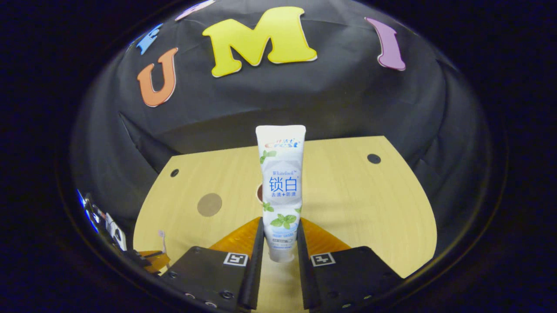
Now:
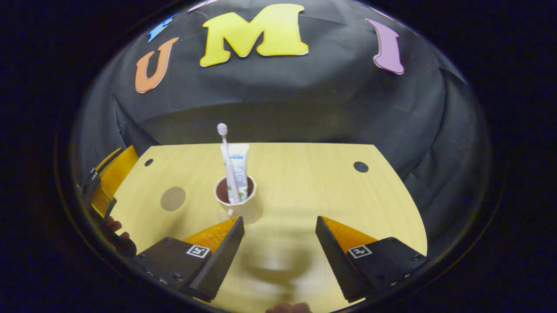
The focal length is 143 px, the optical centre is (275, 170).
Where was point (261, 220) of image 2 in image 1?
hidden
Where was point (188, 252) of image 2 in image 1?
on the gripper
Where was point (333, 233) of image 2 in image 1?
on the gripper
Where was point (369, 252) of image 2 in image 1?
on the gripper
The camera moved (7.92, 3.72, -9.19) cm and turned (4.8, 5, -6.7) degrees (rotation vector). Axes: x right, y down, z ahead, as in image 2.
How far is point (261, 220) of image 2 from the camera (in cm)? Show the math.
Match in image 1: hidden, so can't triangulate
Depth ≈ 28.7 cm
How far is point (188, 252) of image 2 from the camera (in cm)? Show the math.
Match in image 1: it moves with the camera, so can't triangulate
Depth ≈ 6.4 cm
